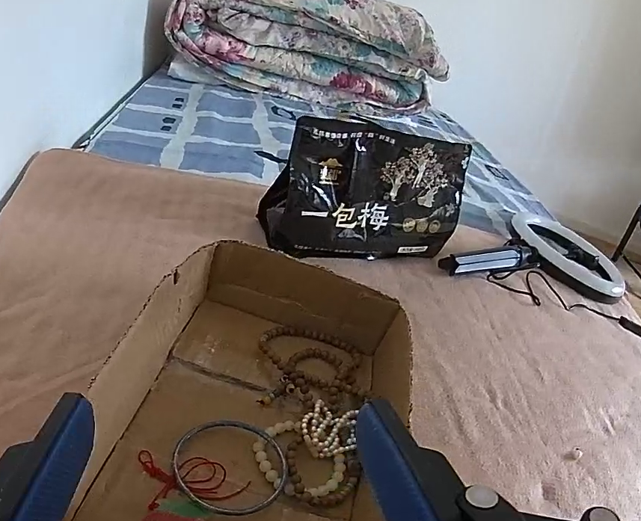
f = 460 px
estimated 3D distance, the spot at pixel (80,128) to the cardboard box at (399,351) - 62.3 cm
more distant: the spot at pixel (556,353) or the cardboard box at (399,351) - the spot at pixel (556,353)
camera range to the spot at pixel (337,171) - 47.4 cm
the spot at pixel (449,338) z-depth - 45.7 cm
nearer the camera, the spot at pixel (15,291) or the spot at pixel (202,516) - the spot at pixel (202,516)
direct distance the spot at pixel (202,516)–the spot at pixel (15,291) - 24.6 cm
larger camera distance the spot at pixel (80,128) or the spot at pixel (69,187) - the spot at pixel (80,128)
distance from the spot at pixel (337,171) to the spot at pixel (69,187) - 30.2 cm
